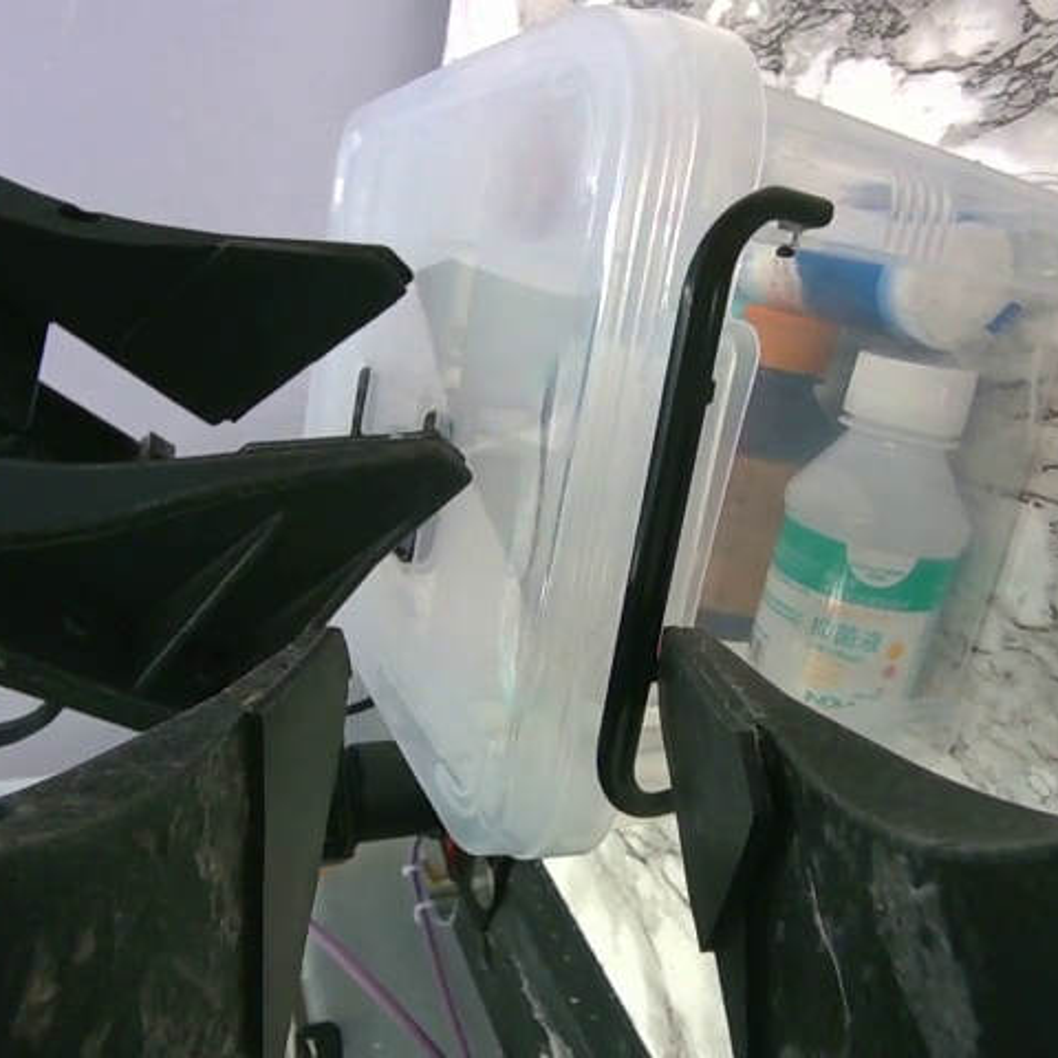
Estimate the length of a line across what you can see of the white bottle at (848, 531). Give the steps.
True span ≈ 4.3 cm
Opposite edges: (785, 516), (958, 558)
Apparent span = √((958 - 785)² + (558 - 516)²) = 178 px
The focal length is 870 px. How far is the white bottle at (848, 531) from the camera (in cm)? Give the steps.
Distance = focal length · true span / apparent span = 870 · 4.3 / 178 = 21.0 cm
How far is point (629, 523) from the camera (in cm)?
15.5
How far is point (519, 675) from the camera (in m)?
0.169
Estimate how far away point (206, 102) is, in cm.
59.6
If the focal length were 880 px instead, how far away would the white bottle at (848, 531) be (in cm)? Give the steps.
Distance = focal length · true span / apparent span = 880 · 4.3 / 178 = 21.3 cm
